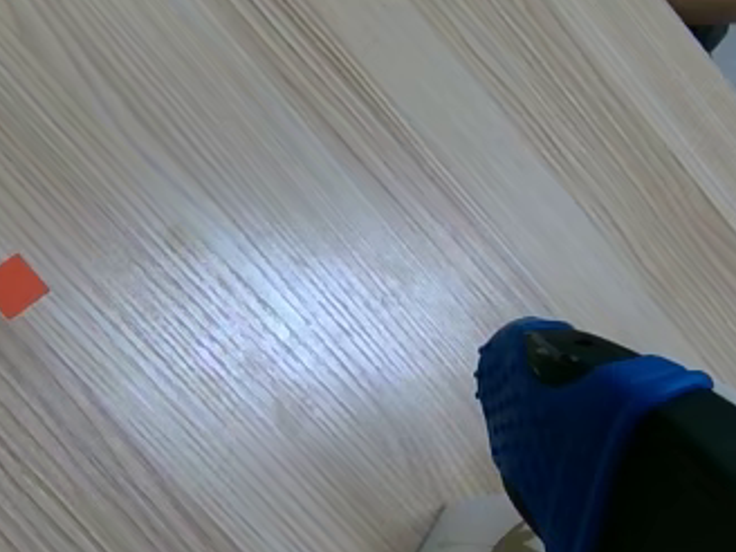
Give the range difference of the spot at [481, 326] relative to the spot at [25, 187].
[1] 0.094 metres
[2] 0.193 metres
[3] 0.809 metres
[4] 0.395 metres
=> 1
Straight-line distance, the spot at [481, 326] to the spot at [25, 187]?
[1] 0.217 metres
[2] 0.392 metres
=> 1
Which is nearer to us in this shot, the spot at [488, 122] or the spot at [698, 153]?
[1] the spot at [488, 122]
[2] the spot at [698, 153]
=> 1
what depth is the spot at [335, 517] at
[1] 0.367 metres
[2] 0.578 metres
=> 1
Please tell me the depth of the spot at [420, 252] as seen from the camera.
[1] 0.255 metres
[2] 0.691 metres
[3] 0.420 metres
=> 3
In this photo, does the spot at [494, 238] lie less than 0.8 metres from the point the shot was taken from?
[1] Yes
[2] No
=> 1
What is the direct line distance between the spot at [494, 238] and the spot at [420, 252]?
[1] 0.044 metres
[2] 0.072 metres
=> 1
